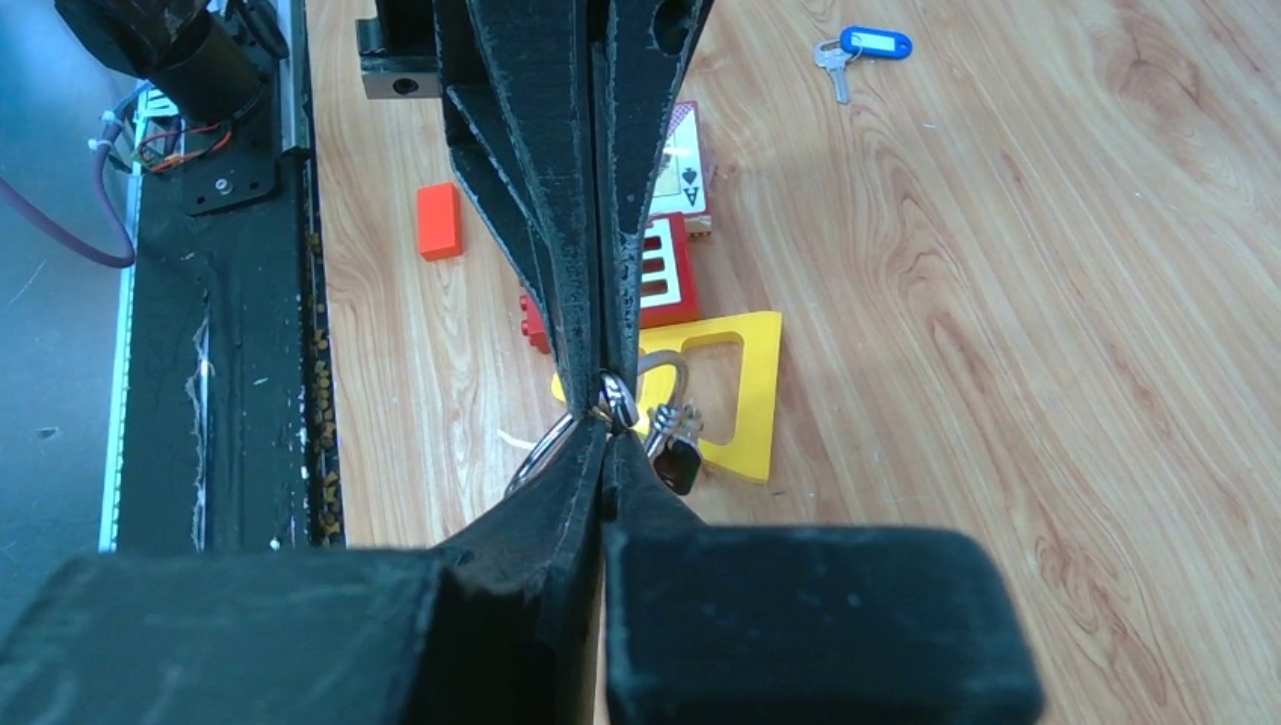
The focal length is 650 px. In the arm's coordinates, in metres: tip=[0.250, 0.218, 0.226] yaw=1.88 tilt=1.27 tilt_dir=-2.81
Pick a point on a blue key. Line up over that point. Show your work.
Blue key: pixel (864, 41)
Where the gripper would land: (656, 543)
Error right in the picture ≈ 0.147 m
Error up in the picture ≈ 0.326 m
Picture right, in the arm's axes = (cos(yaw), sin(yaw)) = (cos(1.88), sin(1.88)) = (-0.304, 0.953)
Picture up, in the arm's axes = (-sin(yaw), cos(yaw)) = (-0.953, -0.304)
Move = error right · picture right + error up · picture up = 0.147 · (-0.304, 0.953) + 0.326 · (-0.953, -0.304) = (-0.355, 0.041) m
New position = tip + move = (0.250, 0.218) + (-0.355, 0.041) = (-0.105, 0.259) m
Length of the move = √((-0.355)² + 0.041²) = 0.357 m
Already lined up (within 0.02 m)? 0.357 ≥ 0.02, so no
